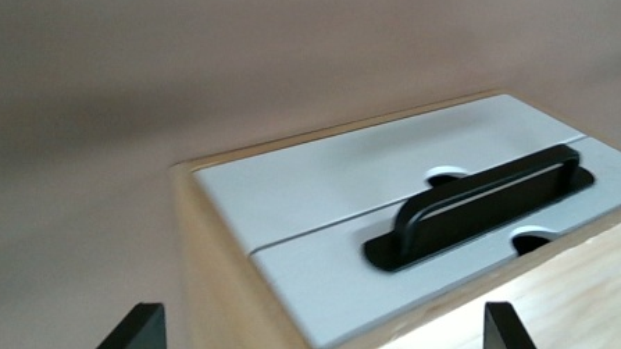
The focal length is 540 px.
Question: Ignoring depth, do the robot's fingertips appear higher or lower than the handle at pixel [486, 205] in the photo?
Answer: Lower.

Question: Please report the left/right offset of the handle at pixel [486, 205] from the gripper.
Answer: 9.1 cm right.

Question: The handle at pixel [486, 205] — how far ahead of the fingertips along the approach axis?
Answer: 17.9 cm.

